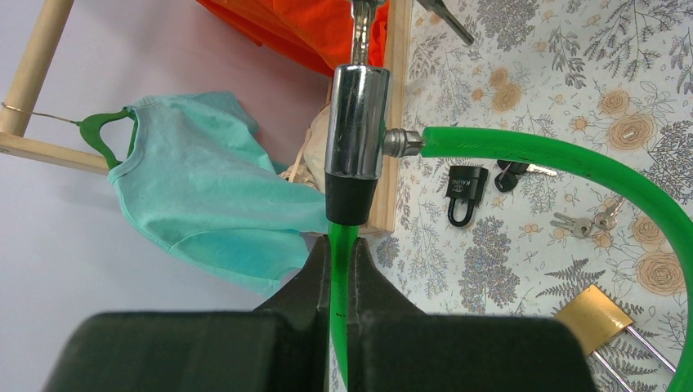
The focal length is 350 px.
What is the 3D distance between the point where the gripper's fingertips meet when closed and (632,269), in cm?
33.9

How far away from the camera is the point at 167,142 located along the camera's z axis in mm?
561

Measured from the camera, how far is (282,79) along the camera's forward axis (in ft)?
2.938

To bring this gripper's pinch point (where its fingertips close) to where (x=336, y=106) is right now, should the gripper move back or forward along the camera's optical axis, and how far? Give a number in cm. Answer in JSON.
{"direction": "back", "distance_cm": 2.5}

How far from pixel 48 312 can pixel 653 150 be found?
0.813m

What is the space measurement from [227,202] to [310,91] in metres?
0.528

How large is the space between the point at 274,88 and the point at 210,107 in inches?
8.40

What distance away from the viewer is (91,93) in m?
0.645

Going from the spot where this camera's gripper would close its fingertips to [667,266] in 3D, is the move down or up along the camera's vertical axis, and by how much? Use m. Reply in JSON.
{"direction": "down", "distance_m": 0.042}

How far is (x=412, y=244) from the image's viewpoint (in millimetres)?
591

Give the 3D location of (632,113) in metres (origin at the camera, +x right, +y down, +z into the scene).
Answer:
(0.302, -0.092, 0.368)

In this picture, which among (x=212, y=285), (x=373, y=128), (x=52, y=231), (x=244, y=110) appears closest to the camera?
(x=373, y=128)

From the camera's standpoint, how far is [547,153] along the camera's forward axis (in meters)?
0.139

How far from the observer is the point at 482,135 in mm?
136

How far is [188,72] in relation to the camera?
2.489 ft

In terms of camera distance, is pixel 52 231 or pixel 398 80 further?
pixel 398 80

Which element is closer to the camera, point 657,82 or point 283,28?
point 657,82

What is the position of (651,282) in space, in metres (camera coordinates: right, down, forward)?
(0.283, 0.077, 0.323)

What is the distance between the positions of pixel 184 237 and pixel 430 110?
45.6cm

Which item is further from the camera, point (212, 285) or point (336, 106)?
point (212, 285)

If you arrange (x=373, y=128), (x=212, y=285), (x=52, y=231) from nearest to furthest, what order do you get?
1. (x=373, y=128)
2. (x=52, y=231)
3. (x=212, y=285)

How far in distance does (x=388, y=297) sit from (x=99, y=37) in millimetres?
841

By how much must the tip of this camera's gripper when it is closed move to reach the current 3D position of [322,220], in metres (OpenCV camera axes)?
(-0.036, 0.011, 0.373)

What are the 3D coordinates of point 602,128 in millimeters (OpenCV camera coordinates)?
(285, -80, 390)

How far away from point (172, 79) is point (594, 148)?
2.488 feet

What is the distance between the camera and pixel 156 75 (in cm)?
71.9

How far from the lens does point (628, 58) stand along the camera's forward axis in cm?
38.4
